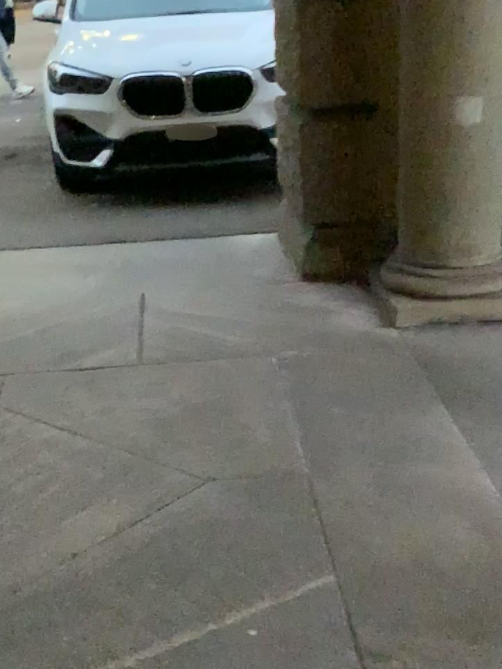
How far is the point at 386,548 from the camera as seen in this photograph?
2.77m

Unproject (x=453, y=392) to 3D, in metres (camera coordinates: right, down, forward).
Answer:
(0.68, 0.19, 3.69)

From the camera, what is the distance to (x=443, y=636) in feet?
7.91

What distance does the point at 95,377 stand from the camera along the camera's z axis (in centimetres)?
393

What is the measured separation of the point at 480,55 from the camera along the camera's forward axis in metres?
4.10

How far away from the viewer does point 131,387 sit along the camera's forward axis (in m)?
3.83

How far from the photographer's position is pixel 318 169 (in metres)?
4.90

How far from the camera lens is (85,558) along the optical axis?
109 inches

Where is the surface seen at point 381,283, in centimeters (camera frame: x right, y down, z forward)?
(54, -21, 458)

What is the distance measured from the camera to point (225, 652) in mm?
2393

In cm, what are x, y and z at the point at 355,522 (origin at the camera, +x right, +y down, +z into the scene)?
(27, 49, 290)

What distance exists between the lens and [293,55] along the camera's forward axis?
15.6 ft
